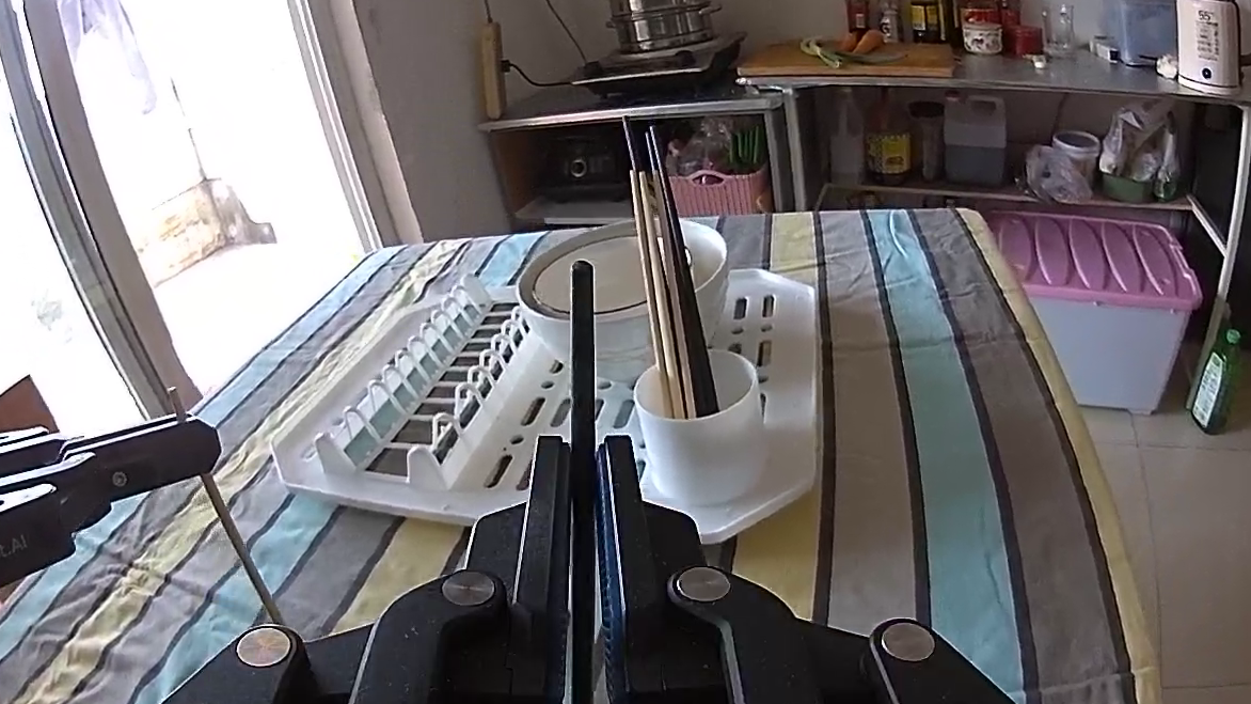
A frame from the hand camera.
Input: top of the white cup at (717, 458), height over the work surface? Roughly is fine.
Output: 0.07 meters.
